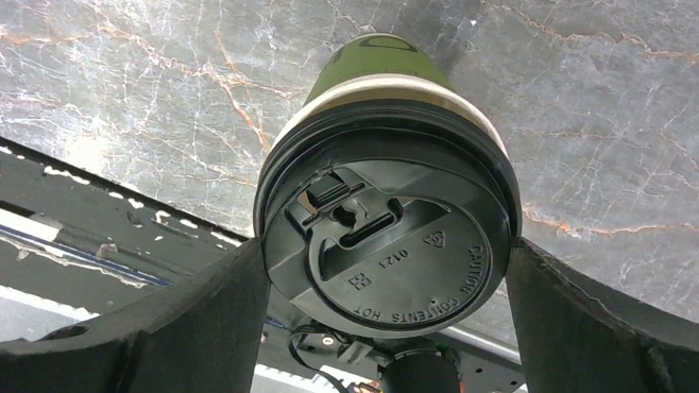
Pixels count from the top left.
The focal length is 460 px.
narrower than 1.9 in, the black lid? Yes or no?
no
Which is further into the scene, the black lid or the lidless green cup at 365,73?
the lidless green cup
